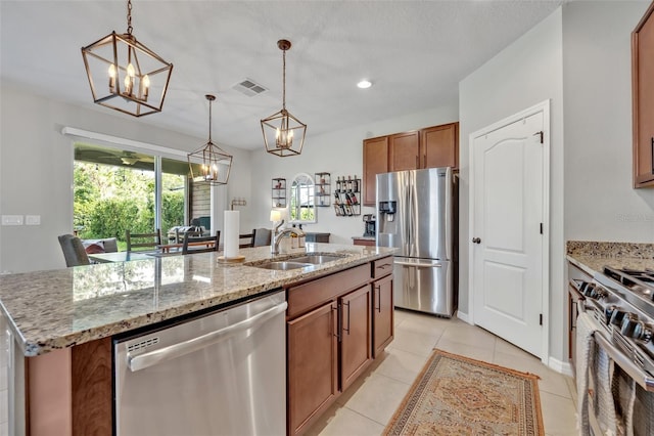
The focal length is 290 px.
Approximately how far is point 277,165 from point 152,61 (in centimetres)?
335

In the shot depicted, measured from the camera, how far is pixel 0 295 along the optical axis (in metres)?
1.03

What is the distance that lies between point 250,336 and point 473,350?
2.23 metres

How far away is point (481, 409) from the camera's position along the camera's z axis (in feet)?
5.78

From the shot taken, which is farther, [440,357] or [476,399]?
[440,357]

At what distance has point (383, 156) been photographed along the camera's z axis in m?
4.25

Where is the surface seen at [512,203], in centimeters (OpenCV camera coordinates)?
(171, -14, 263)

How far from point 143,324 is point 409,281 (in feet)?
10.3

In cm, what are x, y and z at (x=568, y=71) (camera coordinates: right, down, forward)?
(186, -113, 220)

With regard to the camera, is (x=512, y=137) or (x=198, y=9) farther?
(x=512, y=137)

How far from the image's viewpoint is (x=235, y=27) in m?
2.42

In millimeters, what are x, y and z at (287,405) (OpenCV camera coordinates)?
(-186, 886, 1351)

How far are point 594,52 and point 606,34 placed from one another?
131mm

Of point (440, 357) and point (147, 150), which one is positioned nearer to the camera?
point (440, 357)

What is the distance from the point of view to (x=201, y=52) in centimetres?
277

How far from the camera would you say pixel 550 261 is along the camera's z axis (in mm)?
2299

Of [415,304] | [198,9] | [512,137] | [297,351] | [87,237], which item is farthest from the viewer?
[87,237]

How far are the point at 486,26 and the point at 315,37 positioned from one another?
148 cm

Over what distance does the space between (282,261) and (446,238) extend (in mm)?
2108

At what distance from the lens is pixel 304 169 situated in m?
5.73

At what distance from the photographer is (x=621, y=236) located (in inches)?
81.2

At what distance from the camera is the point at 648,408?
82 centimetres

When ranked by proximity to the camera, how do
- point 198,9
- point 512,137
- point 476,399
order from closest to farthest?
point 476,399 → point 198,9 → point 512,137
